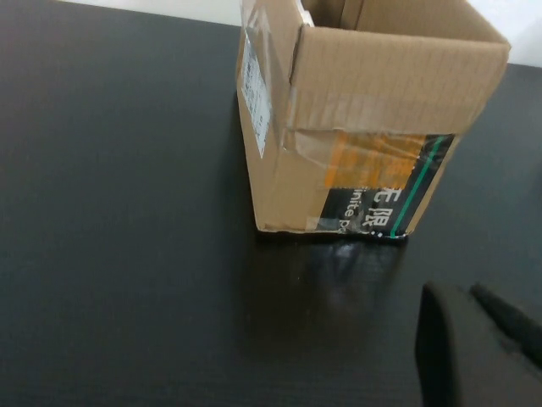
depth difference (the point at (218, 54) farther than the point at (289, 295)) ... 8.1 inches
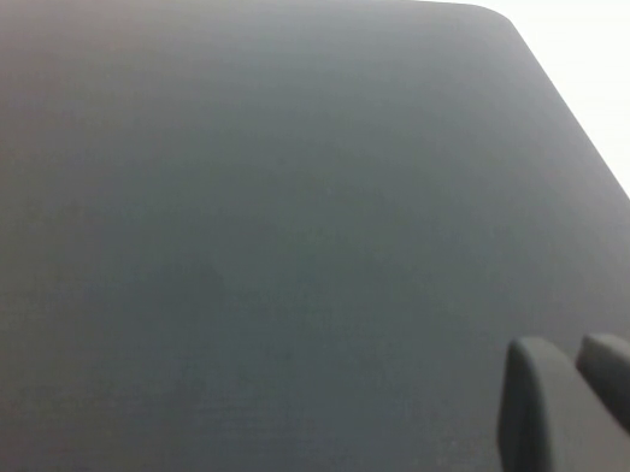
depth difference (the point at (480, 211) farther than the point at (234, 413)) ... 4.8 inches
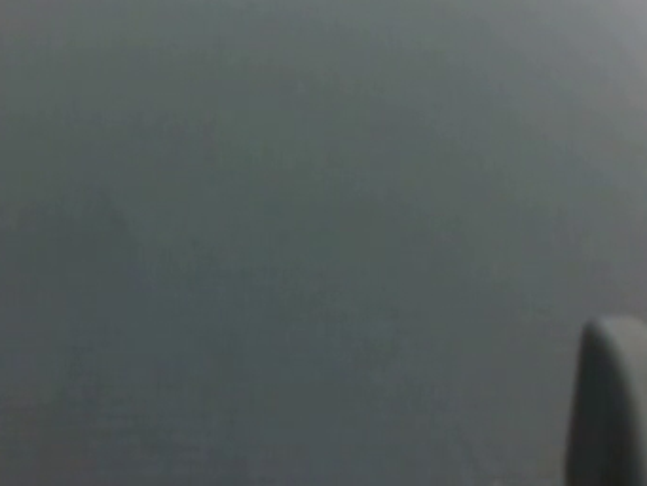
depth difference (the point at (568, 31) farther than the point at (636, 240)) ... 3.1 inches
